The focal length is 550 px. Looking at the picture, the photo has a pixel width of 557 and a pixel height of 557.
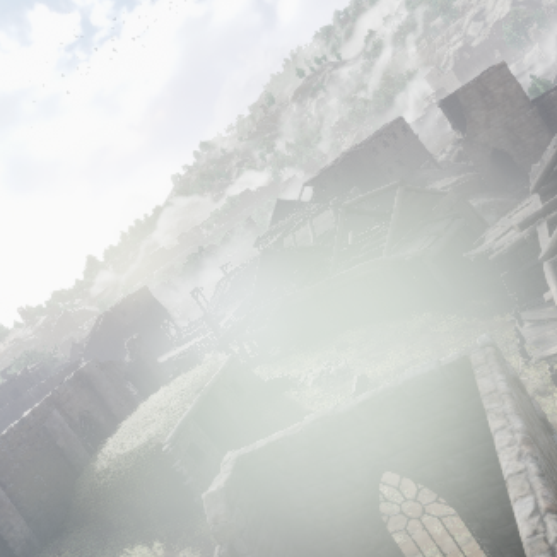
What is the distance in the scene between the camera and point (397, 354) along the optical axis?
27383mm

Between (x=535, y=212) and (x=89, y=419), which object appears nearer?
(x=535, y=212)

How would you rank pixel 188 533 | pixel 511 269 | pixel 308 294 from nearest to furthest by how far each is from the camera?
pixel 188 533 → pixel 511 269 → pixel 308 294

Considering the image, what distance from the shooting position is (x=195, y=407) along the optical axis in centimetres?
2370

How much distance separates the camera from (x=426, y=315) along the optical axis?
103 feet

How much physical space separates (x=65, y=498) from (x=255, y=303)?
21.0 metres

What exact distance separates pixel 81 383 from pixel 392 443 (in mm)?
23110

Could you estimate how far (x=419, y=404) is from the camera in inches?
425

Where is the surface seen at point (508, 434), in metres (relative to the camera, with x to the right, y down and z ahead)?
(2.86, 2.04, 7.70)

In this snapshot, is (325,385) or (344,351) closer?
(325,385)

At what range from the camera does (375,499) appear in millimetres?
11689

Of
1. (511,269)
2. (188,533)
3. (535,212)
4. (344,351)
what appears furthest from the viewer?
(344,351)

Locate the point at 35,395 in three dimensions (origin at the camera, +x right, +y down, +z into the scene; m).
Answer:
(-21.14, 10.27, 44.29)

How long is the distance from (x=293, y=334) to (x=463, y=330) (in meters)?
14.3

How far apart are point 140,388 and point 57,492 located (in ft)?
34.2

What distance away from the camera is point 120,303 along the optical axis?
7316 centimetres

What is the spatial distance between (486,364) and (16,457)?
22062mm

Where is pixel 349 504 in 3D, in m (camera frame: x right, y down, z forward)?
(1.35, 4.70, 11.72)

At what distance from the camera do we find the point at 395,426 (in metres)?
11.0

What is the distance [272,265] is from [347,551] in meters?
34.2

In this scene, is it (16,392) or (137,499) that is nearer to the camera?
(137,499)

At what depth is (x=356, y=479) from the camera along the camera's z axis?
37.8 feet

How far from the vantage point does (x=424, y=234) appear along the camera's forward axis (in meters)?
32.4
